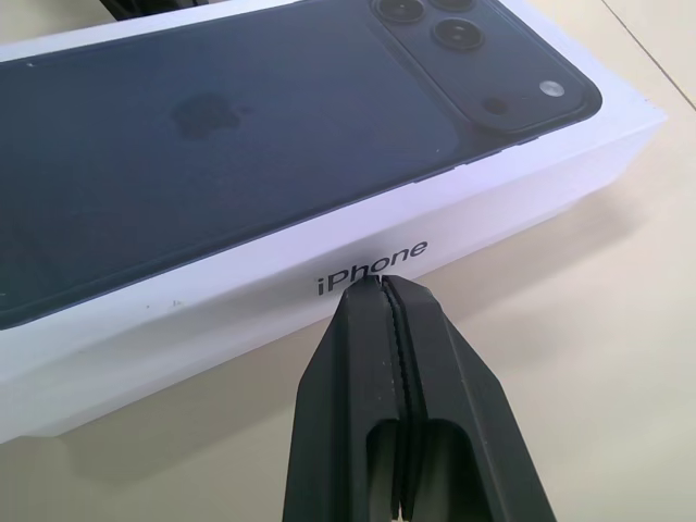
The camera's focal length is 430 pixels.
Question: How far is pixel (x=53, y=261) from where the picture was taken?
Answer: Pixel (x=53, y=261) sits about 8.2 cm away.

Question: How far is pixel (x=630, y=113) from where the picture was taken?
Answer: Pixel (x=630, y=113) sits about 11.3 cm away.

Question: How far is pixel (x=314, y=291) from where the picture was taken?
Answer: Pixel (x=314, y=291) sits about 9.9 cm away.

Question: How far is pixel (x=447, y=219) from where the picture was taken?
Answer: Pixel (x=447, y=219) sits about 9.9 cm away.

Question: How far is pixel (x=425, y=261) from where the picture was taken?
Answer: Pixel (x=425, y=261) sits about 11.5 cm away.

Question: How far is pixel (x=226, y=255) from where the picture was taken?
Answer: Pixel (x=226, y=255) sits about 8.5 cm away.

